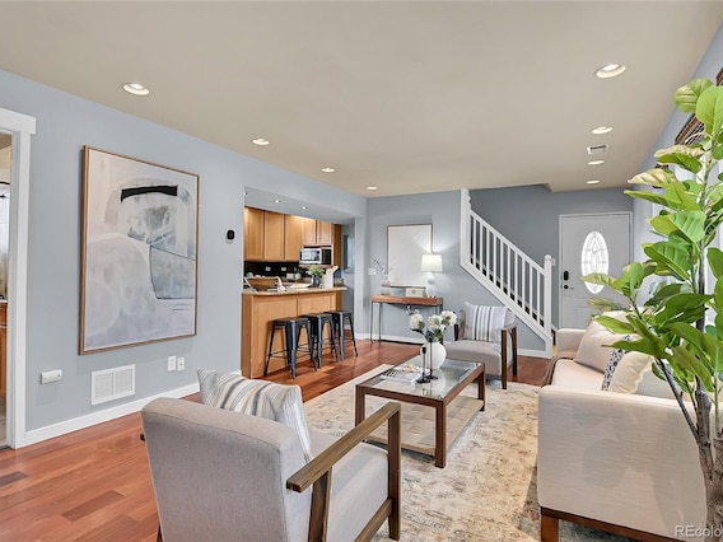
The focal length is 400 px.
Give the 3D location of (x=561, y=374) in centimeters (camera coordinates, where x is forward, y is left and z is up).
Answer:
(296, -147, -76)

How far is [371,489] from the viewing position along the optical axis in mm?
1617

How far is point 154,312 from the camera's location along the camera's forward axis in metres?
3.36

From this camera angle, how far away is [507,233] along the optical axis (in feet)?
23.3

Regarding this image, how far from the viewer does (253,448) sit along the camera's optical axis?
112 centimetres

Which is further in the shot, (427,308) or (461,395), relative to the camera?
(427,308)

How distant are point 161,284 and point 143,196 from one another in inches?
29.8

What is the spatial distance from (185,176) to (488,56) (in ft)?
8.95

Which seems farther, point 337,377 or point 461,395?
point 337,377

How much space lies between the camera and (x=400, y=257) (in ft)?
22.2

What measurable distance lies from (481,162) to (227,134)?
2.79m

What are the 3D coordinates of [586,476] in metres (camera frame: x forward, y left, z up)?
(1.72, -0.95, -0.88)

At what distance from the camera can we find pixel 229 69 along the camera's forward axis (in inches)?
96.7

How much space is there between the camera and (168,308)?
348 cm

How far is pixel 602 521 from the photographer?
1.71 metres

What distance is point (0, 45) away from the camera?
86.6 inches

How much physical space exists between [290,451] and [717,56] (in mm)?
2826

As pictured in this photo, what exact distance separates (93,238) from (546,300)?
536 cm

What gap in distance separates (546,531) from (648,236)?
12.1 ft

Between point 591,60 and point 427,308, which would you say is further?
point 427,308

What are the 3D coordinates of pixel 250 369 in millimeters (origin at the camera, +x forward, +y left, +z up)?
(4480, 1269, -1122)

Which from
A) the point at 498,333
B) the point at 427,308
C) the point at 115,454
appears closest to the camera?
the point at 115,454

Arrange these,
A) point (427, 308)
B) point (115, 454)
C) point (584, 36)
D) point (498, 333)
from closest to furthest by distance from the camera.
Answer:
point (584, 36), point (115, 454), point (498, 333), point (427, 308)
